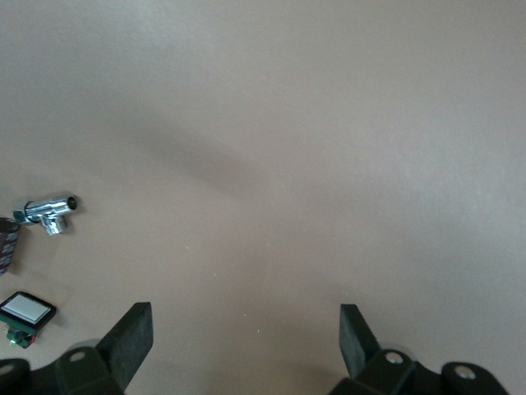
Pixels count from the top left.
In the direction the gripper is pointing, how far off is the metal fitting?
1) 2.9 in
2) 6.4 in
3) 2.0 in
4) 4.3 in
Answer:
2
sideways and vertical correction to aim the gripper at the metal fitting?
1) left by 8.4 in, then up by 1.4 in
2) right by 8.4 in, then up by 1.4 in
3) right by 8.4 in, then down by 1.4 in
4) left by 8.4 in, then down by 1.4 in
Answer:
1
